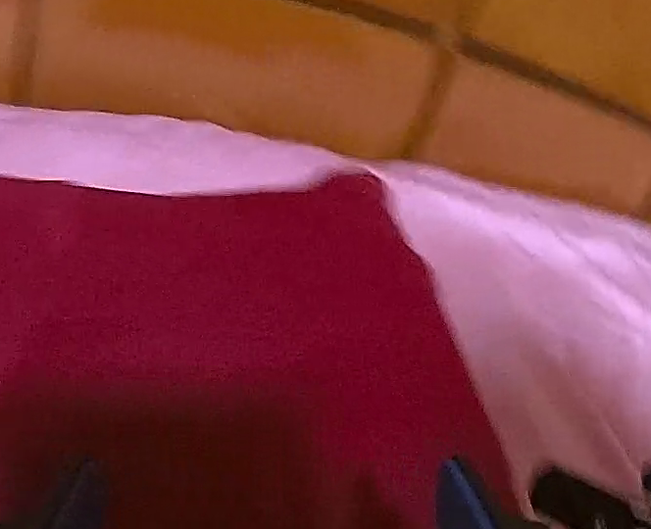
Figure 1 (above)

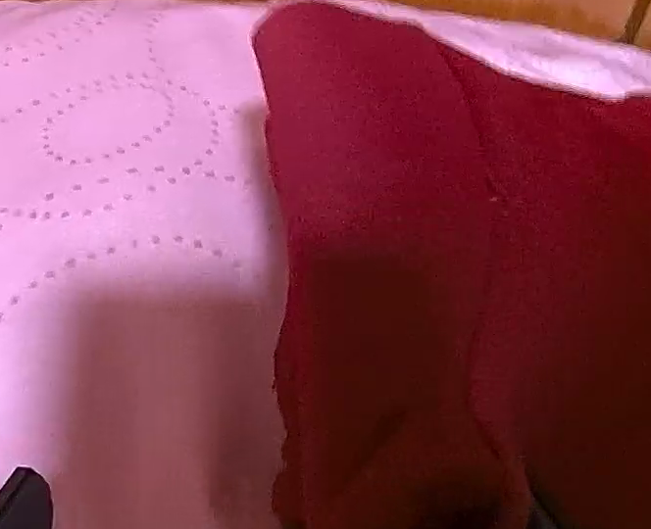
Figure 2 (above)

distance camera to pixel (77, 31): 27.9 centimetres.
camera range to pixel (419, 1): 45.9 centimetres.
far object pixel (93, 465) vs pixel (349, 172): Pixel (349, 172).
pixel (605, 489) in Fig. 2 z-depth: 12.2 centimetres.
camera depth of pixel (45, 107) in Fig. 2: 22.7 centimetres.
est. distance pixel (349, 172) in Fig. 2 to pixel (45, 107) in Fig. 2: 14.9 centimetres.
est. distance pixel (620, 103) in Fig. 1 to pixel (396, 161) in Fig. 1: 27.2 centimetres.
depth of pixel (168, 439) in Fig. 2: 13.7 centimetres.
